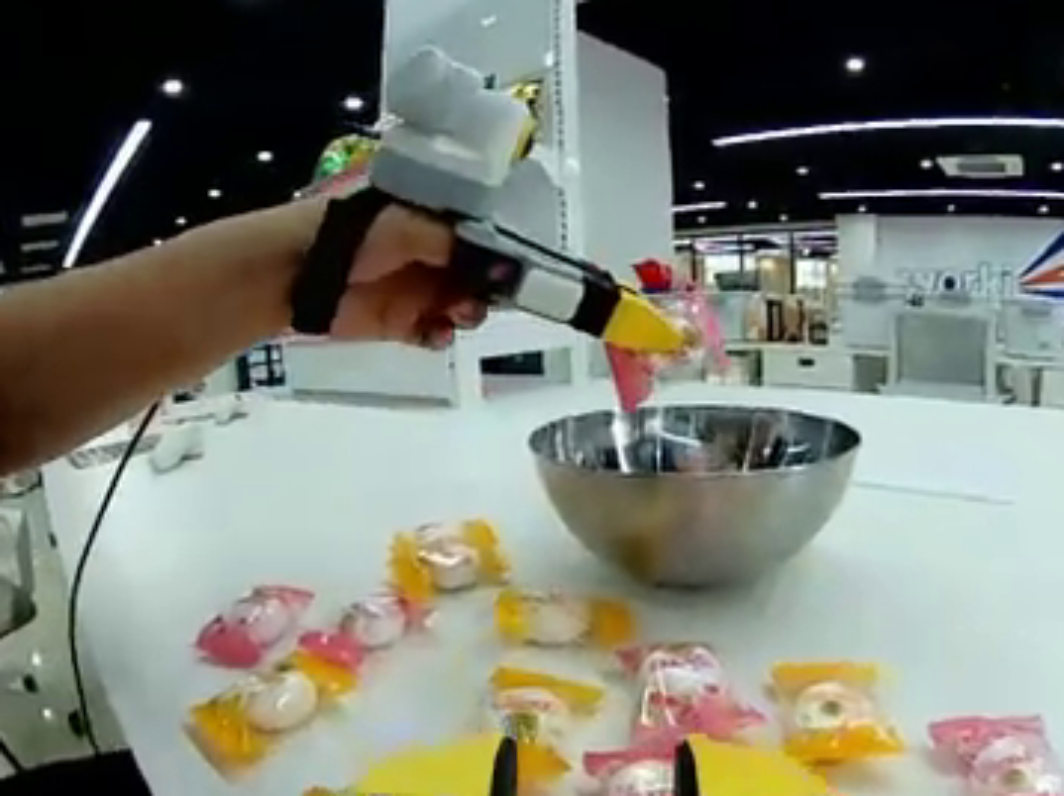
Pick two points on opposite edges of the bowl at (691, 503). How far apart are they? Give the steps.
True size ≈ 15.7 cm
Opposite edges: (548, 496), (842, 496)
Size in the image = 842 − 548 = 294 px
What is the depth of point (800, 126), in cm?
472.0
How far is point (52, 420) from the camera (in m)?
0.23
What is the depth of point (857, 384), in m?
2.40
